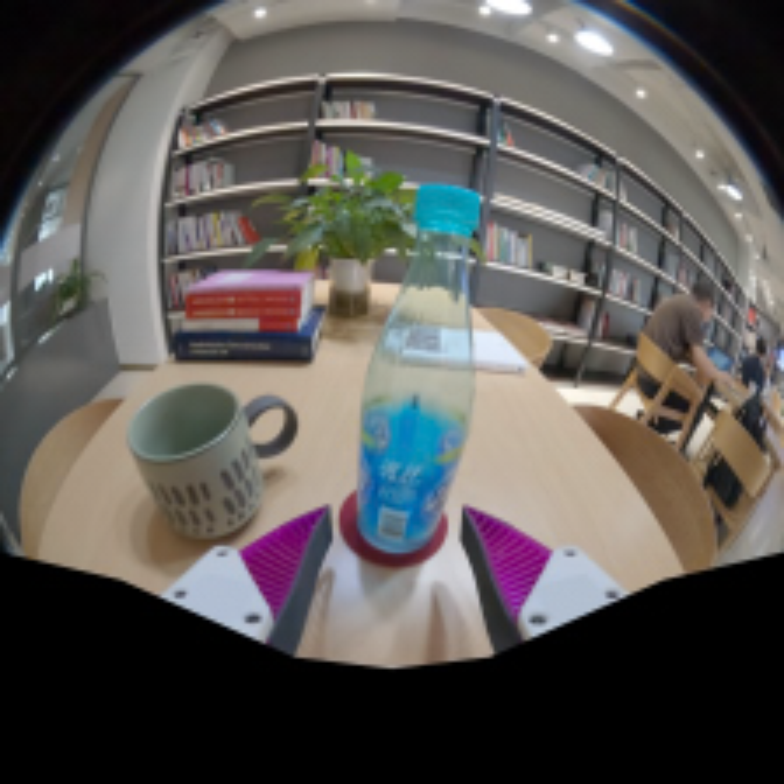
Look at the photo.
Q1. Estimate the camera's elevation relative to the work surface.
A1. The lens's height over the work surface is 0.212 m.

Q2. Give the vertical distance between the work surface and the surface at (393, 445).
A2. Measured up from the work surface, the surface at (393, 445) is at 0.110 m.

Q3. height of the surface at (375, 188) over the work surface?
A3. Measured up from the work surface, the surface at (375, 188) is at 0.298 m.

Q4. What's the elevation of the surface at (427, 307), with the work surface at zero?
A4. The surface at (427, 307) is 0.178 m above the work surface.

